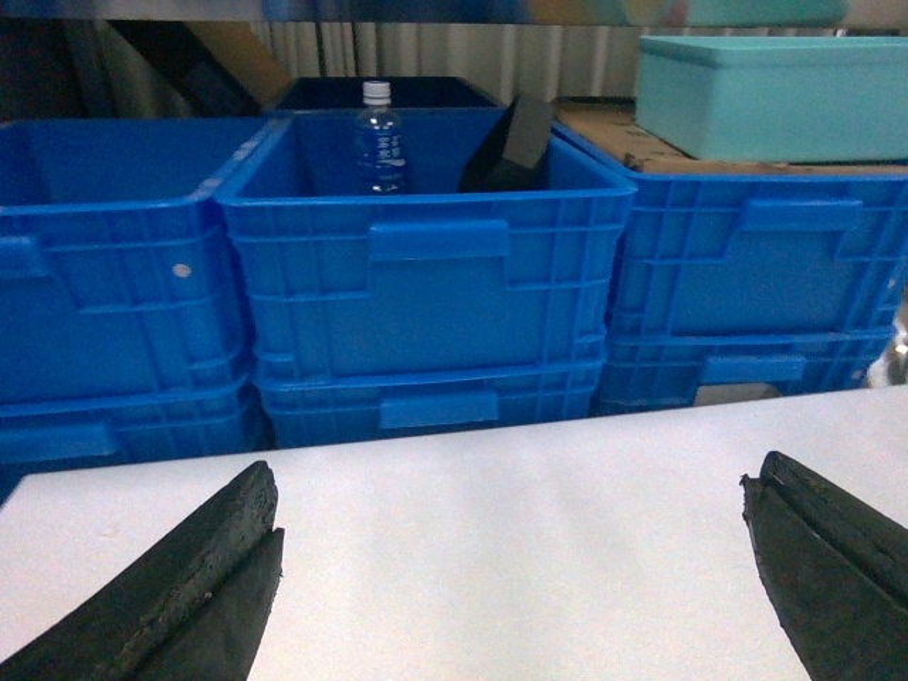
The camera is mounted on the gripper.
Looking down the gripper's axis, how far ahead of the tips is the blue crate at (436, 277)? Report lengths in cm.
About 34.3 cm.
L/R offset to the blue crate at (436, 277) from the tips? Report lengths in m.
Left by 0.032 m.
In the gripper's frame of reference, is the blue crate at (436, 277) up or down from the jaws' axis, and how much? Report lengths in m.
Down by 0.109 m.
